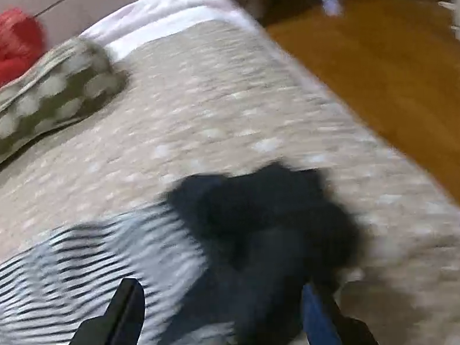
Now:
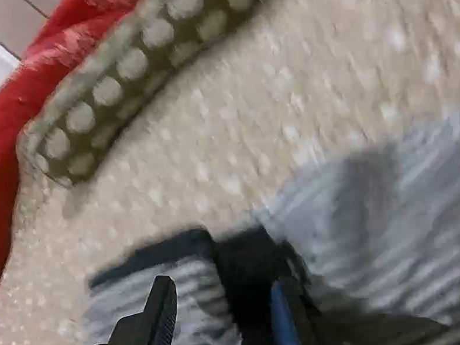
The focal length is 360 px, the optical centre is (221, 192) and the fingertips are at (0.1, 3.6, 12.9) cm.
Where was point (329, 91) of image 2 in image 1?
[111, 185]
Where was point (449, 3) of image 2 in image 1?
[205, 130]
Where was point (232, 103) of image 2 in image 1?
[60, 177]
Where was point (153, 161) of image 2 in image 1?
[2, 209]
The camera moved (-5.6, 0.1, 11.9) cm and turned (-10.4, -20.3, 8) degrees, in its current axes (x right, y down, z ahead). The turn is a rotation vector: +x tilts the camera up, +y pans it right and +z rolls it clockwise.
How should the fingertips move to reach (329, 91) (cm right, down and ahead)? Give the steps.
Same point in image 1: (111, 185)
Lens distortion: too large to triangulate
Estimated depth ≈ 21.0 cm
Right of the camera ≈ 6.7 cm
Down from the camera ≈ -6.2 cm
From the fingertips = (right, down, depth) - fingertips = (6.7, -6.2, 21.0) - (0.1, 3.6, 12.9) = (6.6, -9.8, 8.1) cm
Between the fingers? no
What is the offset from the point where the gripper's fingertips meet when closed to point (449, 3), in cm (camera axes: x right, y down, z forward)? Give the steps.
Same point in image 1: (205, 130)
Lens distortion: too large to triangulate
Estimated depth ≈ 16.1 cm
Right of the camera ≈ 13.6 cm
Down from the camera ≈ -11.2 cm
From the fingertips = (right, down, depth) - fingertips = (13.6, -11.2, 16.1) - (0.1, 3.6, 12.9) = (13.5, -14.8, 3.2) cm
Between the fingers? no
